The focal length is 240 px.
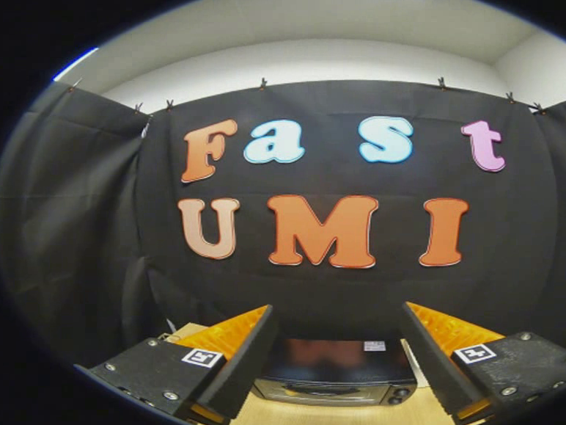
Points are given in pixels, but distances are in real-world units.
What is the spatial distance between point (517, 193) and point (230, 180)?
1.177 metres

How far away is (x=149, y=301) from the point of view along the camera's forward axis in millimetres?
1081

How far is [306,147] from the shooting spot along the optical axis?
863 mm

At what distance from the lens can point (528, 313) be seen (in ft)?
1.752

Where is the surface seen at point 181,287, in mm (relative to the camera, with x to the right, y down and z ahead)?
(-520, 401, 1056)

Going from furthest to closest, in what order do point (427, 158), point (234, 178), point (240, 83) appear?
1. point (240, 83)
2. point (234, 178)
3. point (427, 158)

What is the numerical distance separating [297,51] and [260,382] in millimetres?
1811

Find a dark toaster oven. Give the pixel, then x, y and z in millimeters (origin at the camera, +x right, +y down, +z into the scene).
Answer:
(335, 373), at (99, 440, 438)

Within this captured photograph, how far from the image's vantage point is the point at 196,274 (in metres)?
1.020

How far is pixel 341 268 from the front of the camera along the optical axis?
815 mm

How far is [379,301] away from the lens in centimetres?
76.8

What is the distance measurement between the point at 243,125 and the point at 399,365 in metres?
1.103

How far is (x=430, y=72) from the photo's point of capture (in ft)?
3.219

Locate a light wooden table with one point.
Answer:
(339,421)

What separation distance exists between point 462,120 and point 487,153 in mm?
181

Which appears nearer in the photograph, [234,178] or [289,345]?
[289,345]

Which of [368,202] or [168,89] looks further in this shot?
[168,89]

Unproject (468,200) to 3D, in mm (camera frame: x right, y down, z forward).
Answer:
(656, -63, 676)

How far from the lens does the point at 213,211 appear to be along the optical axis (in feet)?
3.225
